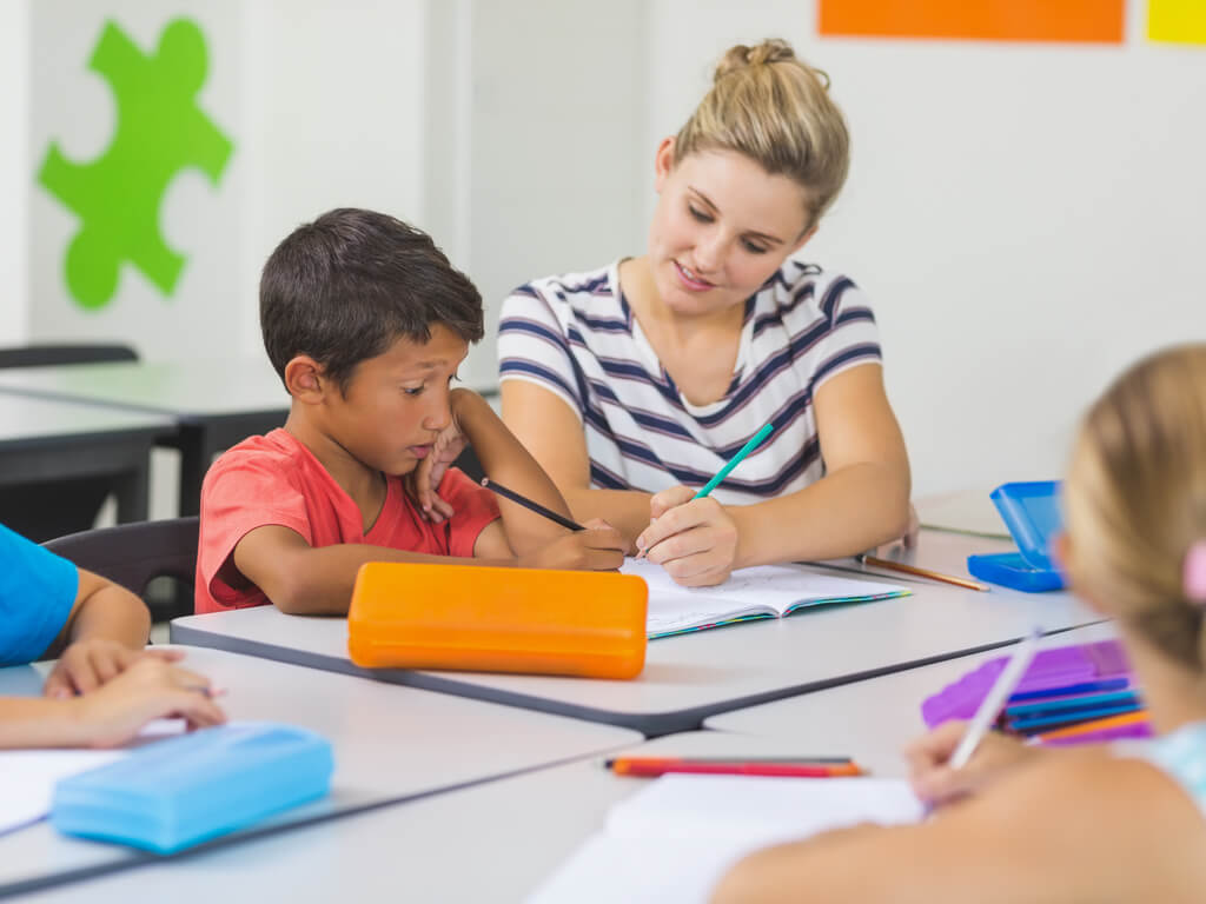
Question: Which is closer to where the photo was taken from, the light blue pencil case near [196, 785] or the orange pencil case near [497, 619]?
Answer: the light blue pencil case

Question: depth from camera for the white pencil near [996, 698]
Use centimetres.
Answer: approximately 133.9 centimetres

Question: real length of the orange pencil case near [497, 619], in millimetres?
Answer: approximately 214 millimetres

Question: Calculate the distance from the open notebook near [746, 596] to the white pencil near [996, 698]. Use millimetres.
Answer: approximately 694 millimetres

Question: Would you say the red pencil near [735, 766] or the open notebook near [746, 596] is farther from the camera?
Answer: the open notebook

